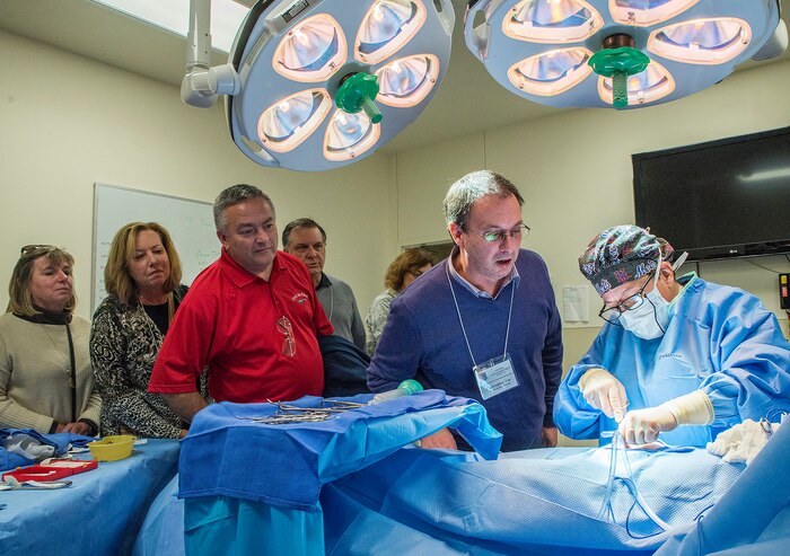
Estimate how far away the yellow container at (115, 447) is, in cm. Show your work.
Edge pixels: (88, 447), (136, 440)
True size ≈ 12.5 cm
Apparent size = √((136 − 88)² + (447 − 440)²) = 49 px
Focal length ≈ 610 px
Distance = focal length × true size ÷ apparent size = 610 × 12.5 ÷ 49 = 155.6 cm
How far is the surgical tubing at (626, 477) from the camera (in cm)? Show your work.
Edge pixels: (614, 432), (665, 532)
True size ≈ 17.1 cm
Apparent size = √((665 − 614)² + (532 − 432)²) = 112 px
Distance = focal length × true size ÷ apparent size = 610 × 17.1 ÷ 112 = 93.1 cm
